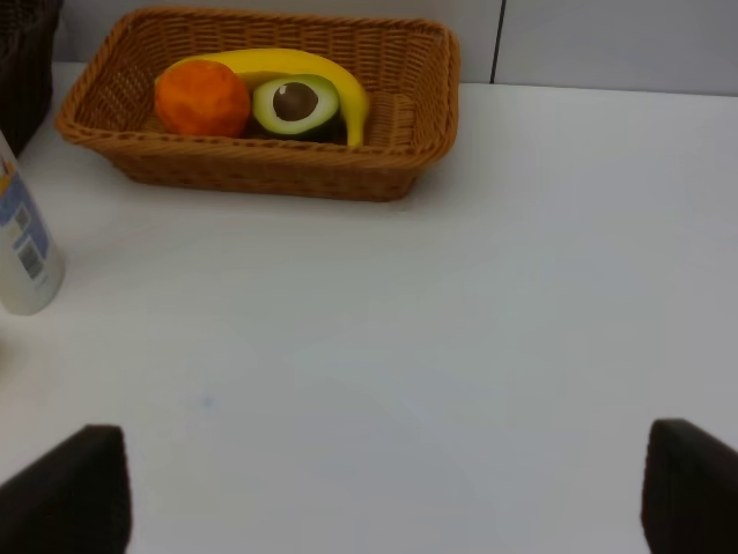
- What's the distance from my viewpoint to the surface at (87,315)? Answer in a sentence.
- It's 482 mm away.
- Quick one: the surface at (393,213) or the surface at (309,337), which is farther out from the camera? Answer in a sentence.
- It would be the surface at (393,213).
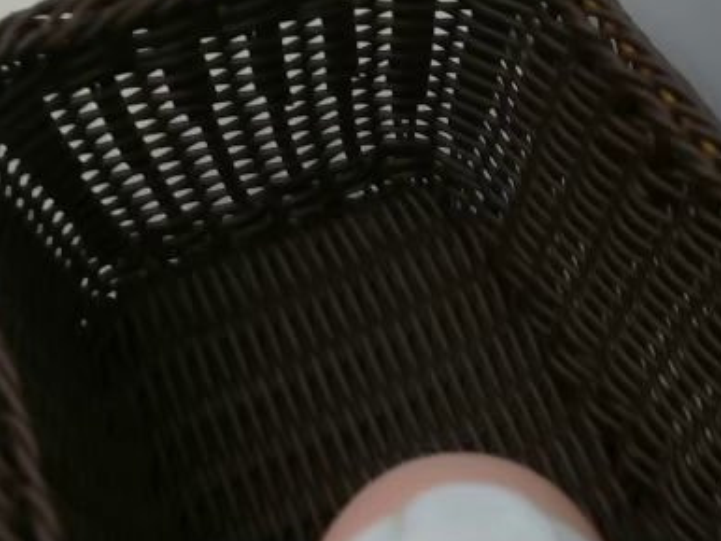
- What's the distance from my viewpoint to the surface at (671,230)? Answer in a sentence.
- It's 287 mm away.
